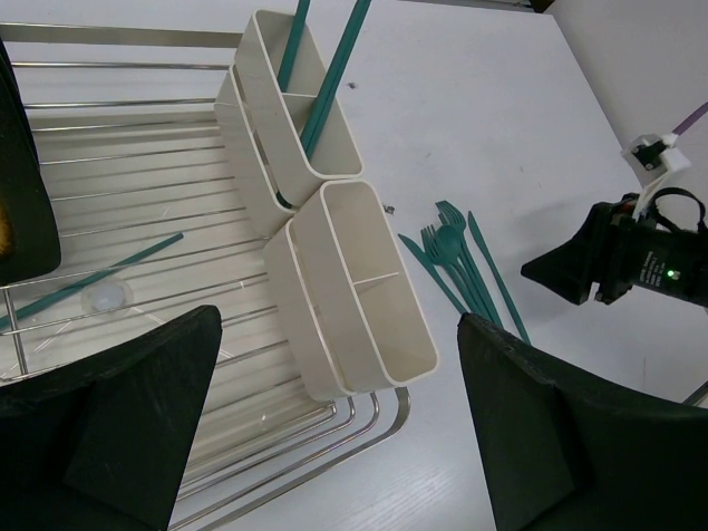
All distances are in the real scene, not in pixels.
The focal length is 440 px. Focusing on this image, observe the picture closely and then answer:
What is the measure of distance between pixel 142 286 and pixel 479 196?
42.5cm

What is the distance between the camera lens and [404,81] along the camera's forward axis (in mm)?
594

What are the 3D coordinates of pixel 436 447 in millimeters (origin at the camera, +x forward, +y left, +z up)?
(439, -84, -184)

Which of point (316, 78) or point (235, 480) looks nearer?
point (316, 78)

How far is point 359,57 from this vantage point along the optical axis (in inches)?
22.51

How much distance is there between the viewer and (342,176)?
10.73 inches

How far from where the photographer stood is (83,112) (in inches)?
15.24

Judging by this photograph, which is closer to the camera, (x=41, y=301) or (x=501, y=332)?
(x=501, y=332)

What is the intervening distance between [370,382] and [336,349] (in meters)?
0.033

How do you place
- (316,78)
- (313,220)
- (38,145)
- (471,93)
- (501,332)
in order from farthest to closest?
(471,93), (38,145), (316,78), (313,220), (501,332)

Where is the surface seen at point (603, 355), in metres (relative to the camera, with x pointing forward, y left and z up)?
(0.591, -0.341, -0.122)

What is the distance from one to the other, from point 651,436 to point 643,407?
0.018 meters

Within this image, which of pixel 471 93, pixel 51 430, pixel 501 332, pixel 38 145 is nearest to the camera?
pixel 51 430

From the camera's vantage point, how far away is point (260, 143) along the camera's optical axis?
1.012 ft

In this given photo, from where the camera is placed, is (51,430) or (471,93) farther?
(471,93)

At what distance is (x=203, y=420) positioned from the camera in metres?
0.341

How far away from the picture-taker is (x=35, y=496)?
0.220 ft

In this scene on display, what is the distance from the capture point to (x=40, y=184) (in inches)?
9.42

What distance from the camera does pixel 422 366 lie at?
26.3cm

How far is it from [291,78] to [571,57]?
0.714 meters

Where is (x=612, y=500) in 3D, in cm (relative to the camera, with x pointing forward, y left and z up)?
(6.3, -3.8, -3.5)

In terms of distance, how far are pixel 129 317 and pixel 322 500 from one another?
0.224 meters

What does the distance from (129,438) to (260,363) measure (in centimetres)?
28.9
